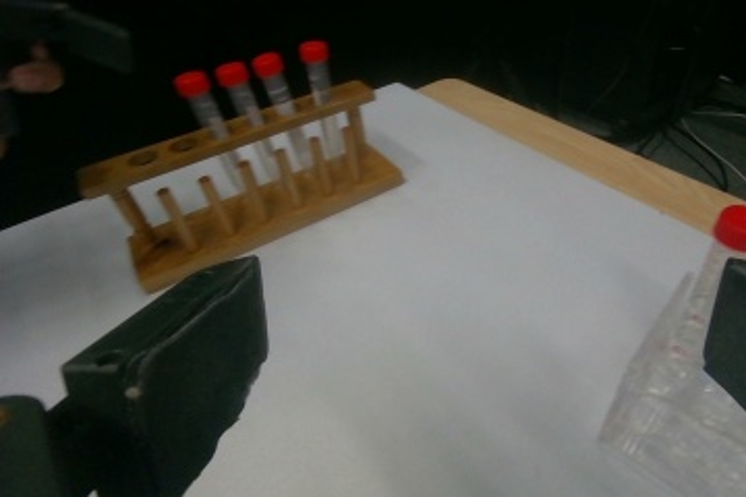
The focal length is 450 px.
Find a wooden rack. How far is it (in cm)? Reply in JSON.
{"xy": [206, 235], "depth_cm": 38.3}
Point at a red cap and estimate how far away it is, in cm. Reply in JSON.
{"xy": [742, 228], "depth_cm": 18.8}
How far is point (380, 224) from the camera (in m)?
0.403
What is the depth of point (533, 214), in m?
0.401
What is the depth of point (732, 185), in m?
1.418
